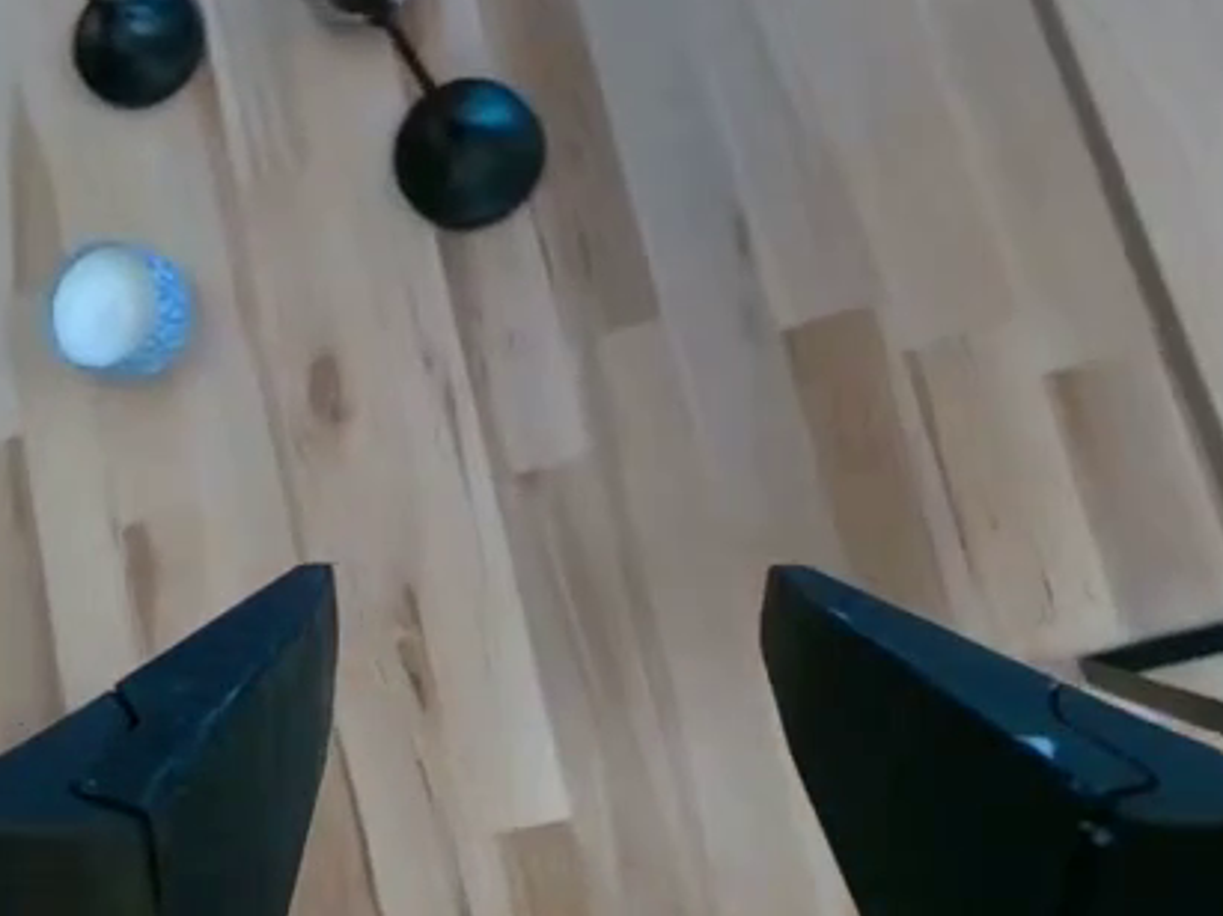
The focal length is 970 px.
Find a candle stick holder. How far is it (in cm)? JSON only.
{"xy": [468, 147], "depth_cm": 41.7}
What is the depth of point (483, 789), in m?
0.407
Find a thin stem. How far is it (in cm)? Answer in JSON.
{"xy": [421, 78], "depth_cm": 44.3}
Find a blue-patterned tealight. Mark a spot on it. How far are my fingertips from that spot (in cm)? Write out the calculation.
Where the fingertips would meet: at (570, 603), depth ≈ 10.9 cm
Blue-patterned tealight: at (123, 289), depth ≈ 43.3 cm
Ahead = object depth − fingertip depth = 43.3 − 10.9 = 32.4 cm
Right of the fingertips ≈ -17.0 cm
Down from the fingertips ≈ -8.6 cm
Total distance = √(ahead² + right² + down²) = √(32.4² + (-17.0)² + (-8.6)²) = 37.6 cm
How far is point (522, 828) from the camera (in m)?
0.402
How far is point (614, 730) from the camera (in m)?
0.400
